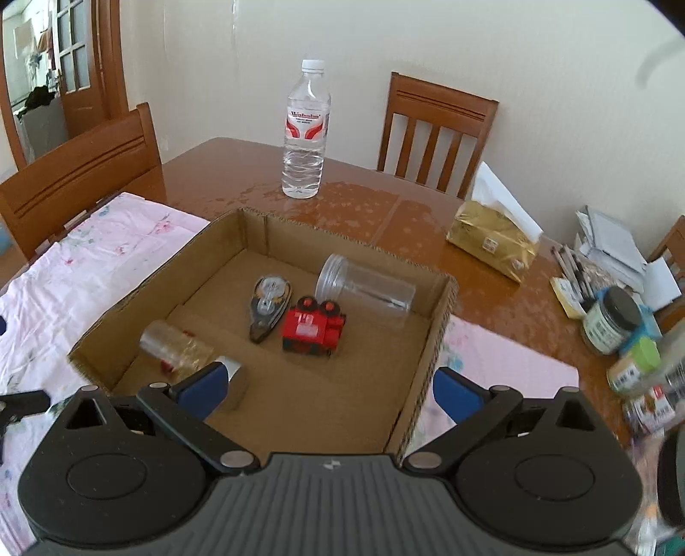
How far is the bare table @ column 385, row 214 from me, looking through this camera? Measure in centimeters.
48.1
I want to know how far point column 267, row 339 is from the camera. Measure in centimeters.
29.5
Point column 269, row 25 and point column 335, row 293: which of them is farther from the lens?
point column 269, row 25
